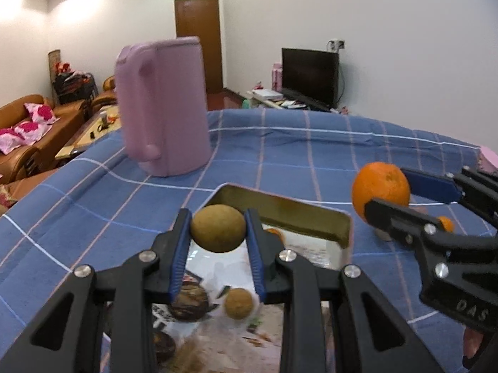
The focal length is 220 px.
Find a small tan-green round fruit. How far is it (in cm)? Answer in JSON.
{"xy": [218, 225], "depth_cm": 10.2}
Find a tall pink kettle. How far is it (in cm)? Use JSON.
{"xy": [159, 78], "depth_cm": 27.8}
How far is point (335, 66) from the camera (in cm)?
132.6
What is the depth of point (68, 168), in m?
0.321
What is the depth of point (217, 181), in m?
0.330
